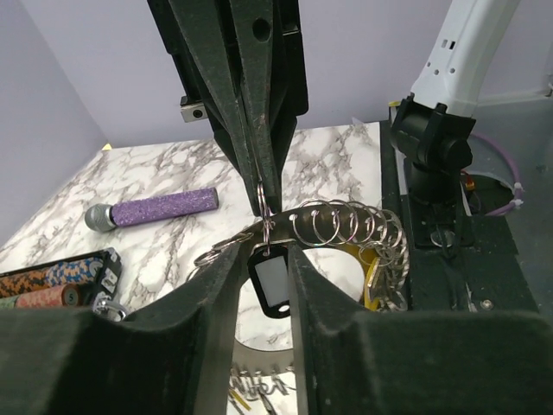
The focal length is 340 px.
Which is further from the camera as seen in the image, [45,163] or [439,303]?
[45,163]

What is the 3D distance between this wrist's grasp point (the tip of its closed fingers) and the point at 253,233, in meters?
0.014

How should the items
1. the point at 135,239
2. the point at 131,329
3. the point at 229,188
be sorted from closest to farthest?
the point at 131,329, the point at 135,239, the point at 229,188

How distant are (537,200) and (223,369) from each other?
0.506 m

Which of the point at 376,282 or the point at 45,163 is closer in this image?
the point at 376,282

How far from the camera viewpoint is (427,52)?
0.642 m

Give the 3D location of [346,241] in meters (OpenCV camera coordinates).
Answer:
(0.032, 0.014, 0.164)

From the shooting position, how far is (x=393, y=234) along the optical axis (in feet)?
0.546

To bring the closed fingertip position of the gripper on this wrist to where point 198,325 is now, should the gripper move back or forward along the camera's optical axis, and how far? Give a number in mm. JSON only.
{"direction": "back", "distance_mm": 79}

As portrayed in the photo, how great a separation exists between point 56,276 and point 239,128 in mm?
464

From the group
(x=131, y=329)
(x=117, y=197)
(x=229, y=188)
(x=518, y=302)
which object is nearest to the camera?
(x=131, y=329)

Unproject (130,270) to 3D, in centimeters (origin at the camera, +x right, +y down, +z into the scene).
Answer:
(-23.0, 9.1, 52.1)

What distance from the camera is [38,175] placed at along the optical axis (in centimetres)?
73.9

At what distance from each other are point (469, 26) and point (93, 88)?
0.818 metres

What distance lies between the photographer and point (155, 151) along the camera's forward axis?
813mm

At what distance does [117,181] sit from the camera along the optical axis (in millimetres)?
742

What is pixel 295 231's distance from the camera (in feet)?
0.519

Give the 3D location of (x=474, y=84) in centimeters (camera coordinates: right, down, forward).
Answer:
(21.3, -13.8, 36.4)

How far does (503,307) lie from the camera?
13.83 inches

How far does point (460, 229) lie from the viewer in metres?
0.428

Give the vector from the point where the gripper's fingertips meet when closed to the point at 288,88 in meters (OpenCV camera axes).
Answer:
(0.012, -0.088, 0.042)

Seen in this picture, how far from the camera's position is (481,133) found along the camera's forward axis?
583 millimetres

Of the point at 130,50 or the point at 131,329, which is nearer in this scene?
the point at 131,329

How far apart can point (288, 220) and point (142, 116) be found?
0.818 m

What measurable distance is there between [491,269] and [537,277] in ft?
0.143

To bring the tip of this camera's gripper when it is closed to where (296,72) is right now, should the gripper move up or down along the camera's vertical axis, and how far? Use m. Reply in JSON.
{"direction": "up", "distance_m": 0.097}

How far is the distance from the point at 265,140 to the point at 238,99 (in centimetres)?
2.2
